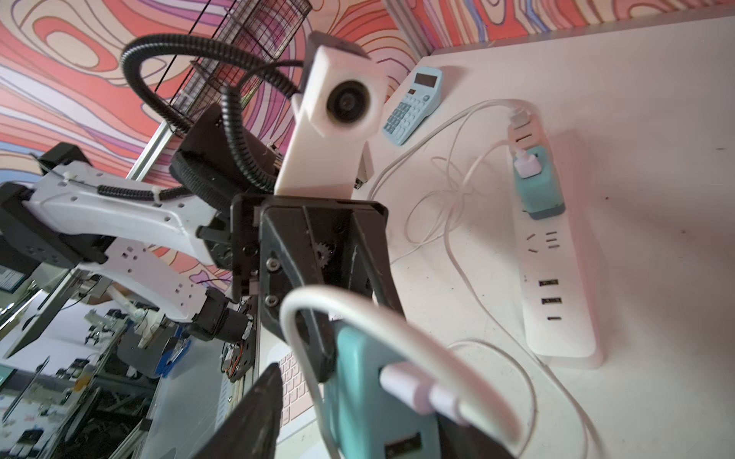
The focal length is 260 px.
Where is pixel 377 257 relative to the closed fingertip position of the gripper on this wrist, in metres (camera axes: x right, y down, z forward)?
(0.012, -0.036, 0.046)

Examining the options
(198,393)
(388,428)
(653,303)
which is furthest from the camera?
(198,393)

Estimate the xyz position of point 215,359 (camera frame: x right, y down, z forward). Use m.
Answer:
(-0.366, 0.318, 0.674)

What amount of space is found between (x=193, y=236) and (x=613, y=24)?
571 millimetres

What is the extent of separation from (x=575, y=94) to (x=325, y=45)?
13.36 inches

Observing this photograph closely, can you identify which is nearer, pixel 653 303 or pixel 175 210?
pixel 653 303

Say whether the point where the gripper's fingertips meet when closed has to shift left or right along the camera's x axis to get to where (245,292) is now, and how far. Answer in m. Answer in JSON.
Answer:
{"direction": "left", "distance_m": 0.076}

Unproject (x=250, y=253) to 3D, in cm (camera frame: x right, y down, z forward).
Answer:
(-6.9, 1.5, 17.0)

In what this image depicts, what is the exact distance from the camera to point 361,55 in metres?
0.131

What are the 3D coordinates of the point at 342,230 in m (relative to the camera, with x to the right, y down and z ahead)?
(-0.009, 0.001, 0.169)

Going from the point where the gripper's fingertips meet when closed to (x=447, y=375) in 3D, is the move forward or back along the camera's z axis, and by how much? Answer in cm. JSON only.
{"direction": "back", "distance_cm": 3.0}

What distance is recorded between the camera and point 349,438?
8.7cm

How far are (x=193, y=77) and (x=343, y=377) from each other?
0.737 metres

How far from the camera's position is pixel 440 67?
59.2 centimetres

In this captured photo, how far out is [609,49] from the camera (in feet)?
0.996

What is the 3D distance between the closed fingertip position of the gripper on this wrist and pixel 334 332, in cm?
1.7

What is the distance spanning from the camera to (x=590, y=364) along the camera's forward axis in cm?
18.5

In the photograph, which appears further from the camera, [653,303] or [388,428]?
[653,303]

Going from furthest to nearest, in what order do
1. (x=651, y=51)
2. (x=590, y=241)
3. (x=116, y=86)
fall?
(x=116, y=86), (x=651, y=51), (x=590, y=241)

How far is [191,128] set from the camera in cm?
18.6

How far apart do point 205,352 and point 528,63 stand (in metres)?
0.970

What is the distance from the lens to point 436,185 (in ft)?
1.314

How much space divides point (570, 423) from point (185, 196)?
388mm

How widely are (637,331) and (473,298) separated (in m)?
0.116

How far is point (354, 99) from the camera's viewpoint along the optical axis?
5.28 inches

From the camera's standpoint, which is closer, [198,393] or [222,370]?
[222,370]

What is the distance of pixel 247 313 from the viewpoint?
0.634m
